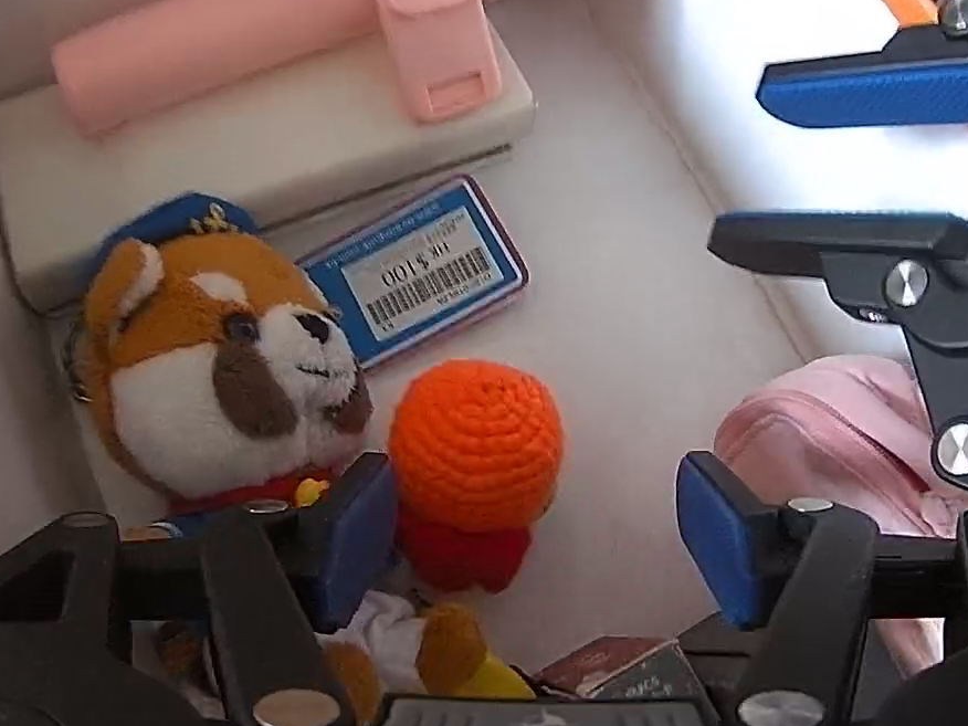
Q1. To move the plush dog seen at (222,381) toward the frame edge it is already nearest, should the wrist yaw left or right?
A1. right

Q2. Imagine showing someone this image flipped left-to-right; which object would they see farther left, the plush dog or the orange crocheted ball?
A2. the orange crocheted ball

